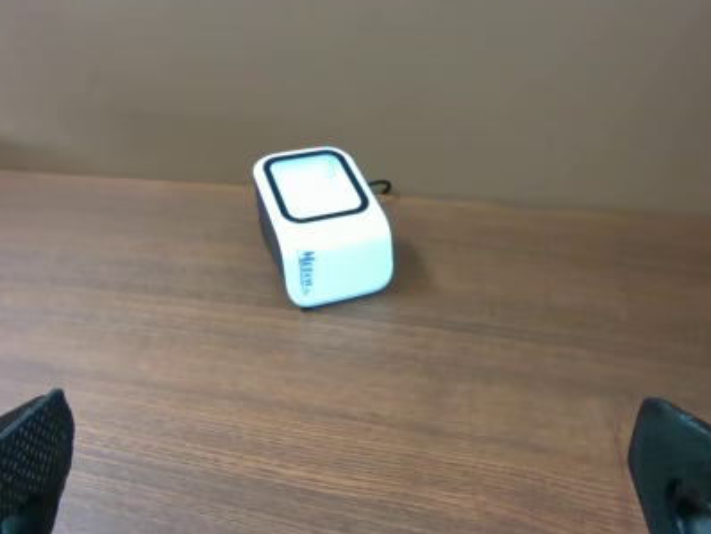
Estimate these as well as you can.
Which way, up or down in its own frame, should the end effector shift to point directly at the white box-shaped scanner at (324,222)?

Move the gripper down.

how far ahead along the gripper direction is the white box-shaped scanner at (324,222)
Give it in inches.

Approximately 13.0 in.

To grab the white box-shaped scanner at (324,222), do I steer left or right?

That's left.

